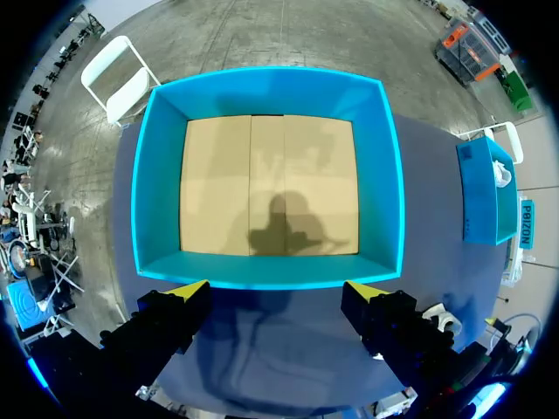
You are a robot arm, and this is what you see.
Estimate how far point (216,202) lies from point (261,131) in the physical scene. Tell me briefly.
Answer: Around 0.165 meters, point to point.
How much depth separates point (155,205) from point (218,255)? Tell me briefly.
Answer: Roughly 0.072 meters.
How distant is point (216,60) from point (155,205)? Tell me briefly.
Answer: Somewhere around 1.558 meters.
